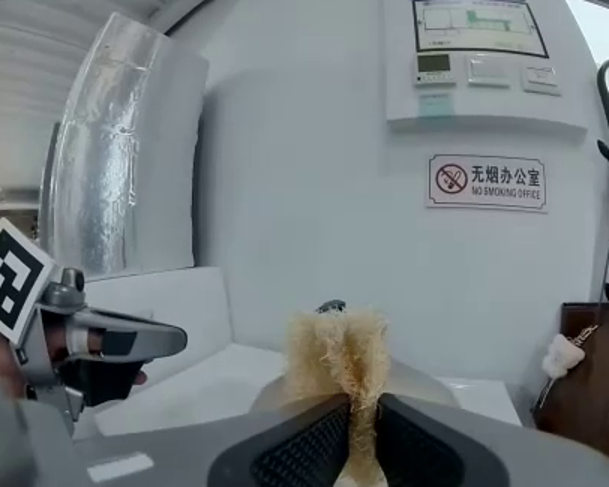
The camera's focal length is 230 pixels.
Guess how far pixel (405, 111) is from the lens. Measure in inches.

16.2 inches.

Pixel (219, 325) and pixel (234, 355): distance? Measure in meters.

0.104 meters.

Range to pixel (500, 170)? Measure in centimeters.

34.6 centimeters.

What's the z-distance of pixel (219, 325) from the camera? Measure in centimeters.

63.8 centimeters.

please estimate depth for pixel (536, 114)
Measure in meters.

0.274 meters.

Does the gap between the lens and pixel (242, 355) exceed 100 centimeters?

No.

